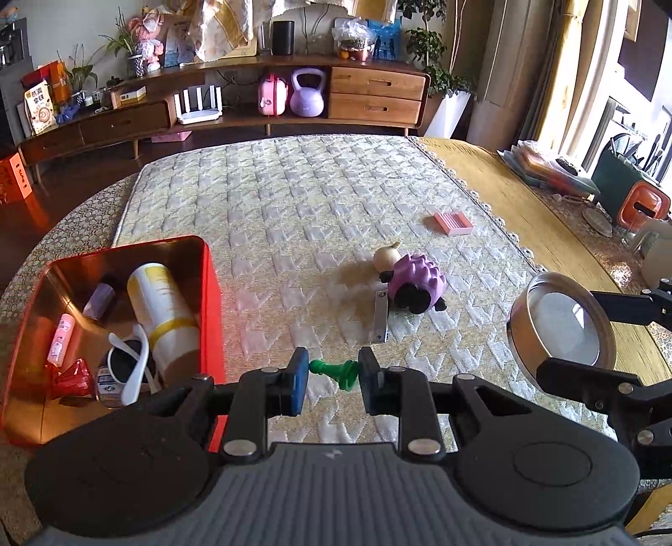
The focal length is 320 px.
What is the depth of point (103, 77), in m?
1.23
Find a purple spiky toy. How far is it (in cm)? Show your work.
Position in the image: (416, 283)
Opposite edges: (399, 259), (430, 306)
Span in the image = sqrt((430 - 399)^2 + (306 - 259)^2) = 56 px
Actual span: about 5.0 cm
Depth = focal length * actual span / span in the image = 320 * 5.0 / 56 = 28.6 cm
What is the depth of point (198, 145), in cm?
155.6
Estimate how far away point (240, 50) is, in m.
1.31
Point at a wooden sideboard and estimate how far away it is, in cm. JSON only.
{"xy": [386, 93], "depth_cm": 140.3}
